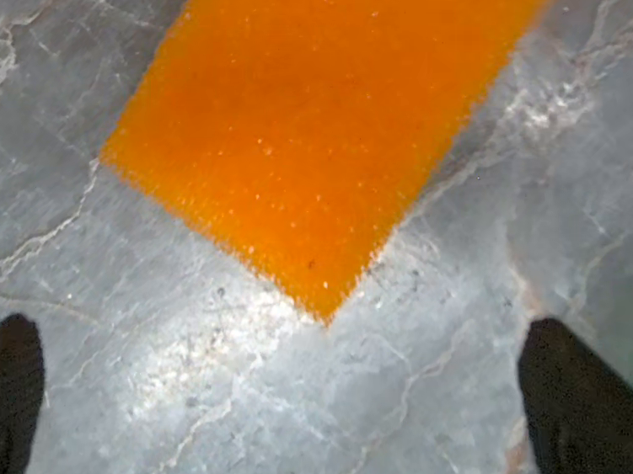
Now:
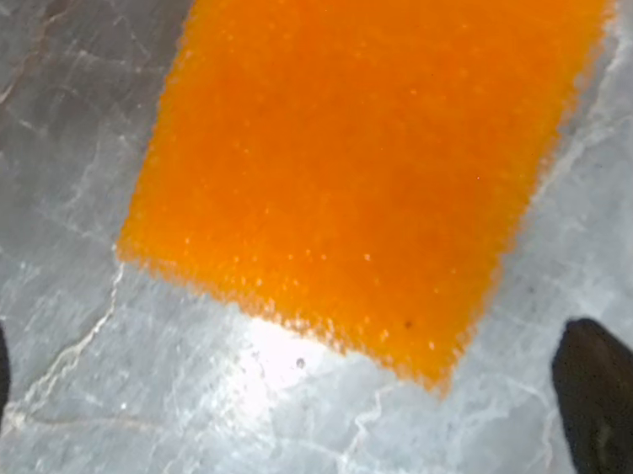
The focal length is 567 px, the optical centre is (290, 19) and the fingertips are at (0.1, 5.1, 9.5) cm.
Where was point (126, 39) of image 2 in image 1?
out of view
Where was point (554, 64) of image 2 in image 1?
[457, 89]
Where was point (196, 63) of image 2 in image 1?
[192, 25]
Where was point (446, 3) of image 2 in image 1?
[387, 25]
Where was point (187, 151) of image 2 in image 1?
[170, 92]
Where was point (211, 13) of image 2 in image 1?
out of view
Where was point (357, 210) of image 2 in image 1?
[290, 167]
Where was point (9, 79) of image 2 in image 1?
[38, 7]
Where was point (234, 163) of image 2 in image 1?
[204, 110]
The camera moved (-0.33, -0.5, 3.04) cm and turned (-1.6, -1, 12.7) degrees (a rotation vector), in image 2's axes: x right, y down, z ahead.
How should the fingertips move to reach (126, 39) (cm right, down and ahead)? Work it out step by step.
Match in image 1: out of view, so can't triangulate
Depth ~ 12.3 cm
Right of the camera = (x - centre x) * depth / focal length = (126 - 290) * 12.3 / 567 = -3.6 cm
Down from the camera = (y - centre y) * depth / focal length = (39 - 19) * 12.3 / 567 = 0.4 cm
Offset = (right, down, depth) - fingertips = (-3.6, 0.4, 12.3) - (0.1, 5.1, 9.5) = (-3.7, -4.7, 2.8) cm
Between the fingers? no
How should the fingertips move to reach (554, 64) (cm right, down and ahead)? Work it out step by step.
Match in image 1: (457, 89)
Lens distortion: small
Corrected for the turn = (457, 89) rotated by (1.6, 1, -12.7) degrees = (477, 34)
Parallax in x = 477 - 554 = -77 px
Pixels from centre = 477 - 290 = 187 px
Depth = (focal length * move right - pixels from centre * move ahead) / parallax = (567 * (-0.33) - 187 * 3.04) / (-77) = (-187.11 - 568.48) / (-77) = -755.59 / (-77) = 9.8 cm
Right of the camera = (x - centre x) * depth / focal length = (554 - 290) * 9.8 / 567 = 4.6 cm
Down from the camera = (y - centre y) * depth / focal length = (64 - 19) * 9.8 / 567 = 0.8 cm
Offset = (right, down, depth) - fingertips = (4.6, 0.8, 9.8) - (0.1, 5.1, 9.5) = (4.5, -4.3, 0.3) cm
Between the fingers? no
